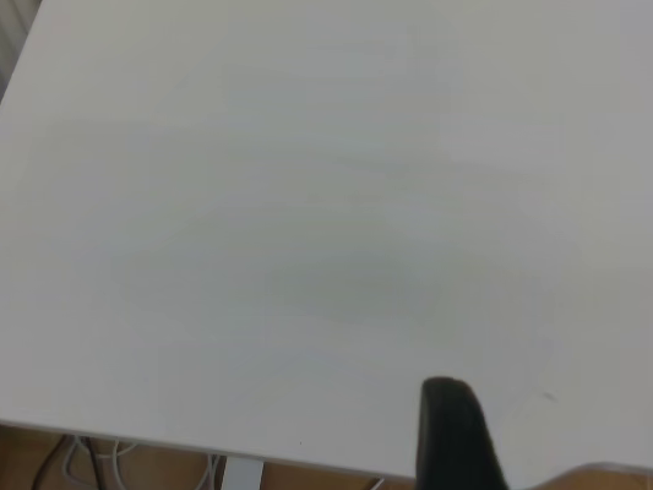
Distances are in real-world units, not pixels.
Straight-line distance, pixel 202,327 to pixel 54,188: 15.9 centimetres.
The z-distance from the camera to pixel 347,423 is 46.1 centimetres.
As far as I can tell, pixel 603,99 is 56.8 centimetres from the camera.
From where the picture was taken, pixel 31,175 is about 55.1 centimetres away.
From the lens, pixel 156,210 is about 53.5 centimetres away.
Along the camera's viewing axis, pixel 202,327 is 49.2 centimetres out.
